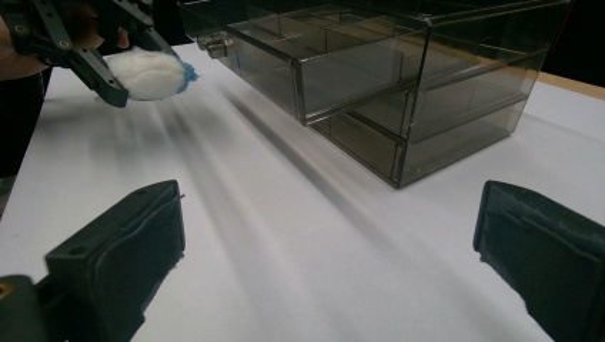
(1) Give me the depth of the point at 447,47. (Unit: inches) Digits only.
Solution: 6.5
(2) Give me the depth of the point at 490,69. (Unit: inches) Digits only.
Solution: 7.5
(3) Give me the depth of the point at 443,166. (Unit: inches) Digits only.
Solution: 8.8
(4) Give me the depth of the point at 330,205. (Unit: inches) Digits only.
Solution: 7.8
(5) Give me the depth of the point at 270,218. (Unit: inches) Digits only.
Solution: 7.5
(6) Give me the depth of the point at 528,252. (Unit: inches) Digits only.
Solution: 2.9
